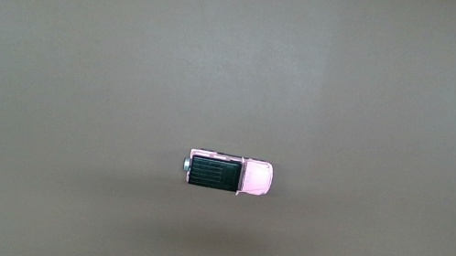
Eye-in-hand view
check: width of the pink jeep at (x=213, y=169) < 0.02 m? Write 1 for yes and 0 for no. 0
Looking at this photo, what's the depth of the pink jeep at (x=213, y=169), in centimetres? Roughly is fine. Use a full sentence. The camera is separated from the pink jeep at (x=213, y=169) by 50 cm.
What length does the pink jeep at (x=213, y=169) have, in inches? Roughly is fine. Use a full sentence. The longest side of the pink jeep at (x=213, y=169) is approximately 5 in.
